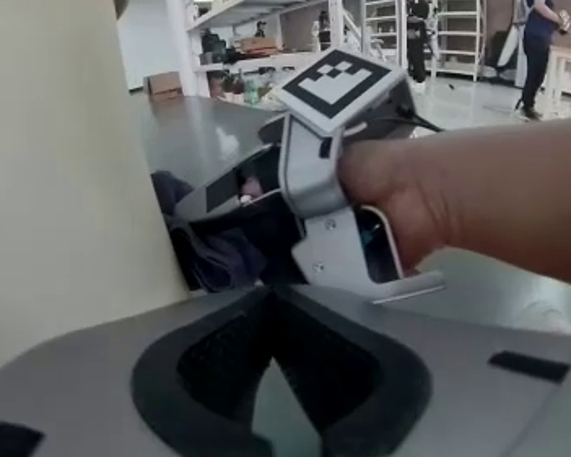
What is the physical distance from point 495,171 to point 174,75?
3013 mm

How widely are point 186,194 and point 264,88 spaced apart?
234.8 cm

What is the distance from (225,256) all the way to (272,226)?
0.04 meters

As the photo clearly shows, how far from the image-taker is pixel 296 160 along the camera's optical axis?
12.4 centimetres

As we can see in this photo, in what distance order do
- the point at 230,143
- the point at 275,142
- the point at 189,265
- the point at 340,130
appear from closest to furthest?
the point at 340,130 → the point at 275,142 → the point at 189,265 → the point at 230,143

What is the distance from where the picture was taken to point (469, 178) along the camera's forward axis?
0.10 metres

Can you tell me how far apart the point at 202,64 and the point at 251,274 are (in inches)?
97.62

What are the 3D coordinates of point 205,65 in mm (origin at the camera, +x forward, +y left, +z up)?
(1803, 721, 1438)

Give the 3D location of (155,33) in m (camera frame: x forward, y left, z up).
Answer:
(3.751, 2.848, 4.086)

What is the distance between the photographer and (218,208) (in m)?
0.16

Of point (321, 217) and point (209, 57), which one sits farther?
point (209, 57)

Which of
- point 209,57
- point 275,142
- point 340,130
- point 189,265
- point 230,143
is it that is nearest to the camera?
point 340,130

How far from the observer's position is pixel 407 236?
124 mm

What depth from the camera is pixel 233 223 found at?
0.546 feet

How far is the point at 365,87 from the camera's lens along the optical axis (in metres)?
0.12

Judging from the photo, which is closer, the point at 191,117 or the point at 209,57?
the point at 191,117

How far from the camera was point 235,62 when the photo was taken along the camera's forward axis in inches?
54.88

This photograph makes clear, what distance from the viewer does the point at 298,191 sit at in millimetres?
122

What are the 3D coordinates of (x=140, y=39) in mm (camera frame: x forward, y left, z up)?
(3669, 3126, 3869)

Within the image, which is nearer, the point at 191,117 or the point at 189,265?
the point at 189,265

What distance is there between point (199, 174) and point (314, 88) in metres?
0.69

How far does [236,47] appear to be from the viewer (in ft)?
5.64

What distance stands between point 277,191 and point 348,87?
7.4 centimetres
